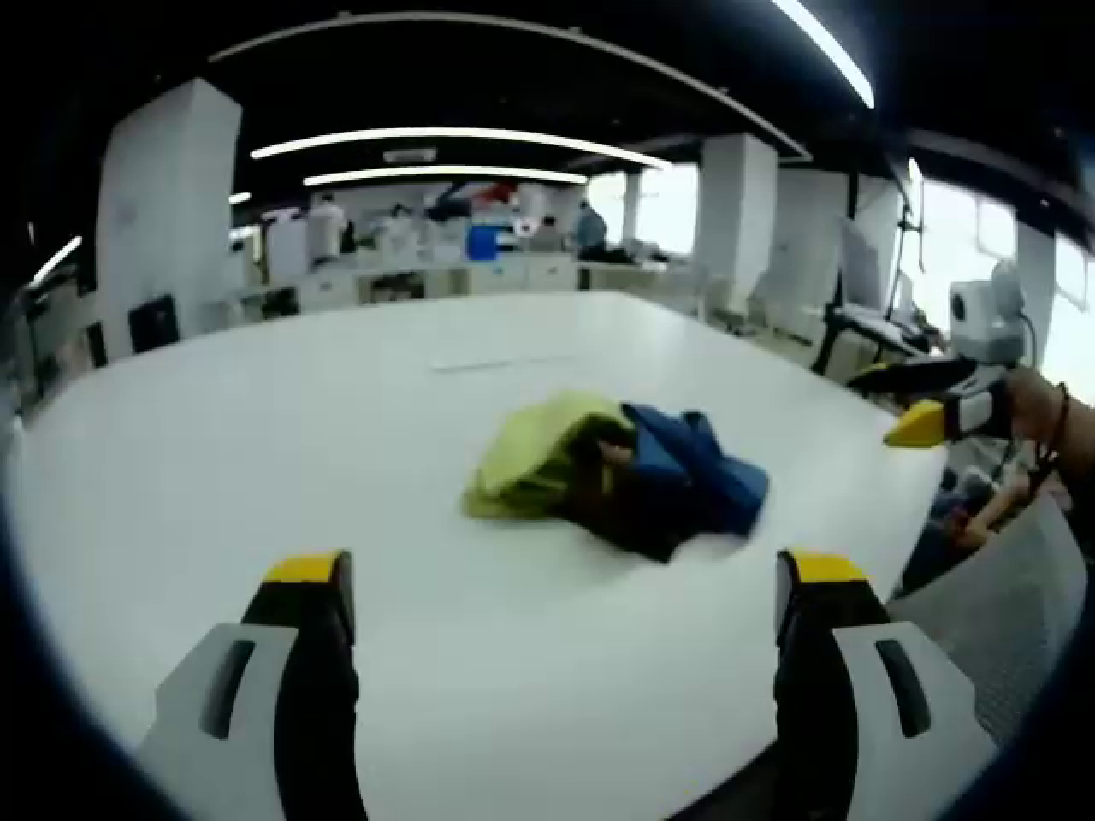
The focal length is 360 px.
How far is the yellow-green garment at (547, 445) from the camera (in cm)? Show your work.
Real size ≈ 13.6 cm
Opposite edges: (478, 515), (598, 395)
Apparent size = √((598 − 478)² + (515 − 395)²) = 170 px
Distance from the camera = focal length × real size ÷ apparent size = 360 × 13.6 ÷ 170 = 28.8 cm
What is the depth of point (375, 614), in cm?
17.8
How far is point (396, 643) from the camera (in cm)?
16.3
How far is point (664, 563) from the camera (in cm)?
23.7
